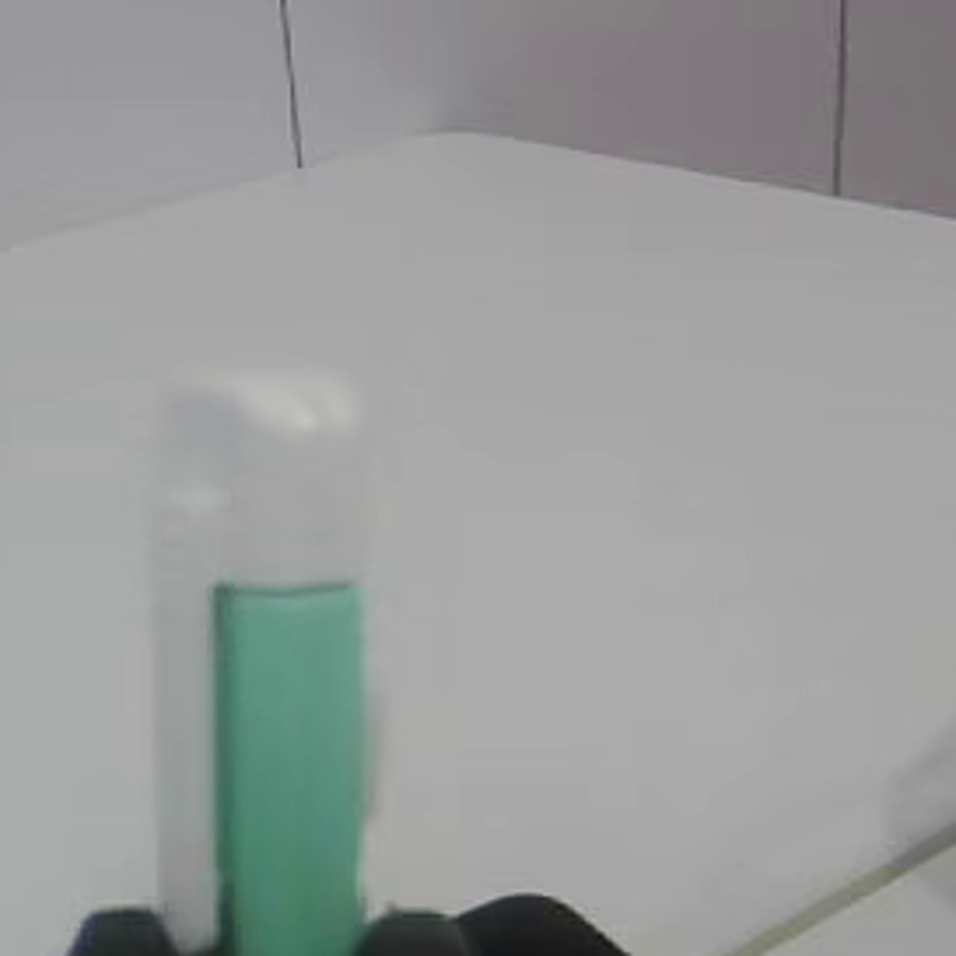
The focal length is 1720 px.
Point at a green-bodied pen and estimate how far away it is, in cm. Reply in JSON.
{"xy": [260, 688], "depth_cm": 10.7}
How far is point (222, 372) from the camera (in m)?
0.619
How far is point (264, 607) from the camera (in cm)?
10.6
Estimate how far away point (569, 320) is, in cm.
65.2
